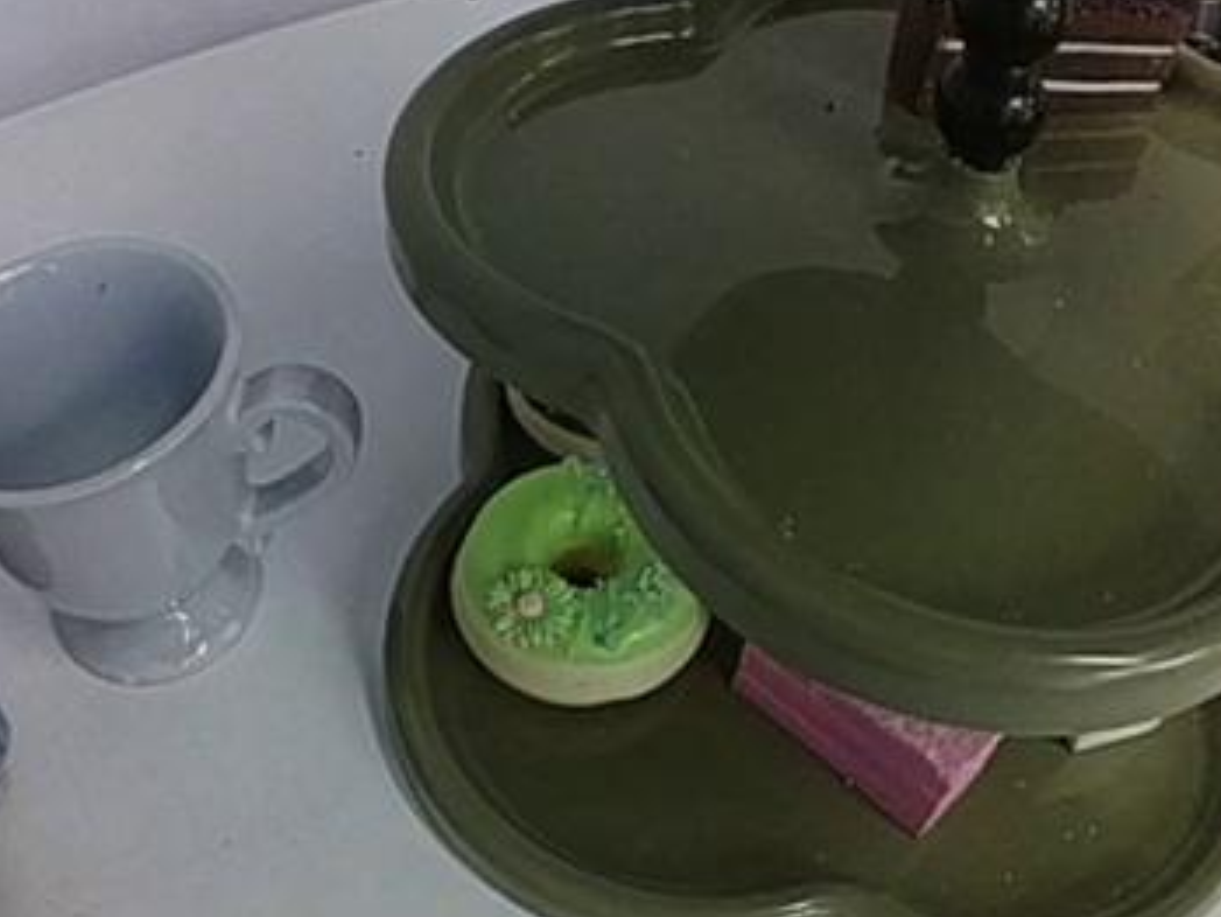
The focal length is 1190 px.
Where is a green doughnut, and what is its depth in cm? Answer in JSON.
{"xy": [572, 614], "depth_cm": 29.4}
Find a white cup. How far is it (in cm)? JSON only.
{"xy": [82, 411], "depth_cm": 29.3}
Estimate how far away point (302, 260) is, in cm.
41.4
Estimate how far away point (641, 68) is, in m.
0.28
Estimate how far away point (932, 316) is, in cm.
22.6
